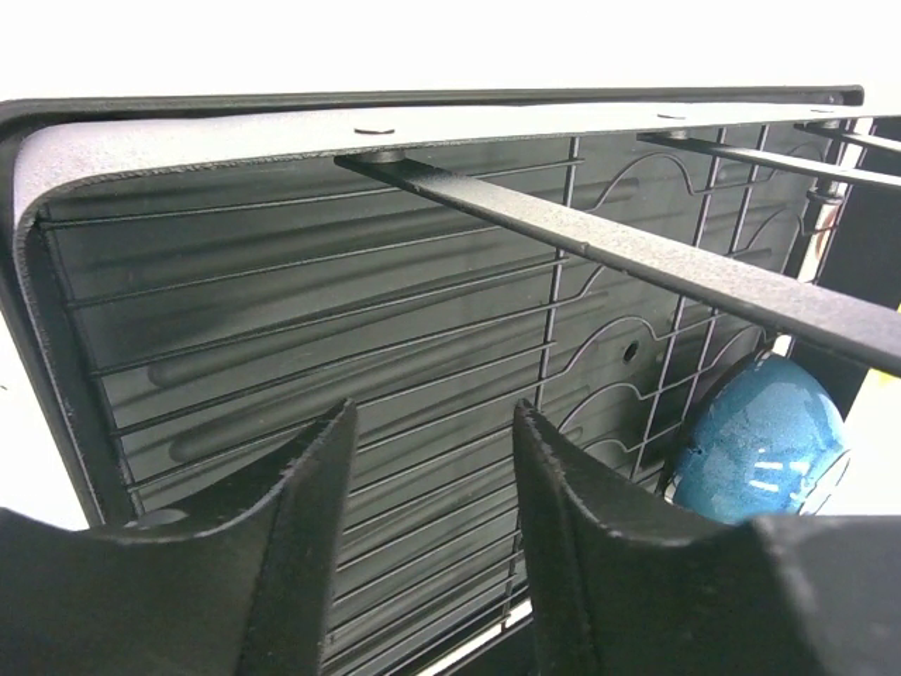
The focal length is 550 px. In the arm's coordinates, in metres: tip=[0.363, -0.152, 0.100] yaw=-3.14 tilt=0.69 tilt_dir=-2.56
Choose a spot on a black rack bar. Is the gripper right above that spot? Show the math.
Black rack bar: pixel (859, 330)
Spot straight below the gripper: (324, 336)
Error right in the image ≈ -0.001 m
Error up in the image ≈ 0.067 m
Image right, in the arm's axes = (cos(yaw), sin(yaw)) = (cos(-3.14), sin(-3.14)) = (-1.000, -0.002)
Image up, in the arm's axes = (-sin(yaw), cos(yaw)) = (0.002, -1.000)
Move = error right · image right + error up · image up = -0.001 · (-1.000, -0.002) + 0.067 · (0.002, -1.000) = (0.001, -0.067) m
Target = tip + move = (0.363, -0.152) + (0.001, -0.067) = (0.364, -0.219) m
Distance to move = √(0.001² + (-0.067)²) = 0.067 m
Lined up (within 0.02 m)? 0.067 ≥ 0.02, so no
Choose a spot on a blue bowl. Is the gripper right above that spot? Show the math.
Blue bowl: pixel (765, 451)
Spot straight below the gripper: (324, 336)
Error right in the image ≈ 0.227 m
Error up in the image ≈ -0.109 m
Image right, in the arm's axes = (cos(yaw), sin(yaw)) = (cos(-3.14), sin(-3.14)) = (-1.000, -0.002)
Image up, in the arm's axes = (-sin(yaw), cos(yaw)) = (0.002, -1.000)
Move = error right · image right + error up · image up = 0.227 · (-1.000, -0.002) + (-0.109) · (0.002, -1.000) = (-0.227, 0.109) m
Target = tip + move = (0.363, -0.152) + (-0.227, 0.109) = (0.136, -0.043) m
Distance to move = √((-0.227)² + 0.109²) = 0.252 m
Lined up (within 0.02 m)? 0.252 ≥ 0.02, so no
